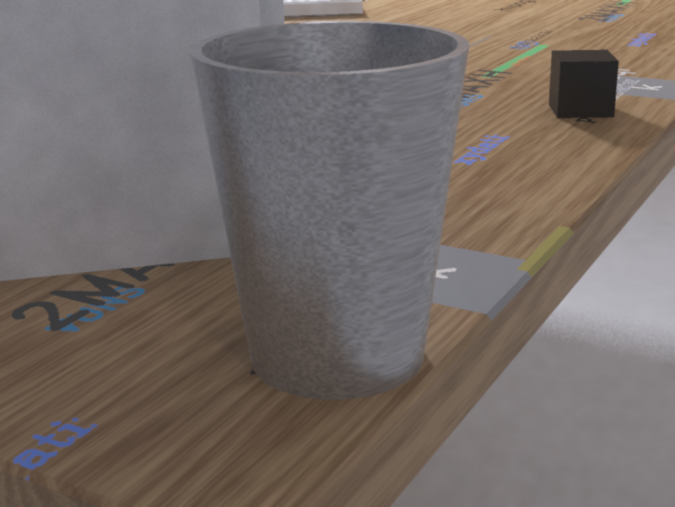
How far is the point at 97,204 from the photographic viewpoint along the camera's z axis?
37.7cm

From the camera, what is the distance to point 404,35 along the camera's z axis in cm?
30.8

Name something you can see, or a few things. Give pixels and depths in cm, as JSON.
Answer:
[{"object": "block", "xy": [583, 84], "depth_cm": 56.6}]

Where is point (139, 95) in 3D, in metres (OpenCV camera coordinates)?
(-0.070, -0.056, 0.365)

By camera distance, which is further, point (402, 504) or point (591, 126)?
point (402, 504)

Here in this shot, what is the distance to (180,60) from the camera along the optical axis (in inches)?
14.33

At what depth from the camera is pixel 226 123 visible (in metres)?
0.27

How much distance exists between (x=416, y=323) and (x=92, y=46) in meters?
0.15

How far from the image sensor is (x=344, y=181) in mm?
261

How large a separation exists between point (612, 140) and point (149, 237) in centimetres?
26.3

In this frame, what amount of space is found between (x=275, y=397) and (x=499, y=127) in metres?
0.30

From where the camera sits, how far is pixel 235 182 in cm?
27.3

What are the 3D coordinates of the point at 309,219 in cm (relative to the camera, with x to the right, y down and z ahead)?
(-0.7, -0.9, 26.7)

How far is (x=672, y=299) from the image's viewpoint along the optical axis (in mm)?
2354

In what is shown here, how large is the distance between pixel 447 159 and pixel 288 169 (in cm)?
4.7

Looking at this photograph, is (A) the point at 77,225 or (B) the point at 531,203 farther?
(B) the point at 531,203

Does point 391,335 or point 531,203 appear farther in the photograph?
point 531,203

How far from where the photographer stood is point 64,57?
0.35m
